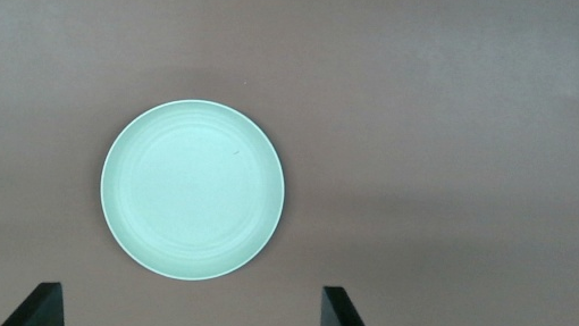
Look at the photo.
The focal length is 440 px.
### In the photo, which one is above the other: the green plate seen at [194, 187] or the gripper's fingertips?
the green plate seen at [194, 187]

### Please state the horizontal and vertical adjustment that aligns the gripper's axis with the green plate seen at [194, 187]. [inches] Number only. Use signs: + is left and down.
[1.0, 2.1]

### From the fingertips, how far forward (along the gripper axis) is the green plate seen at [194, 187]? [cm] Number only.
39.2

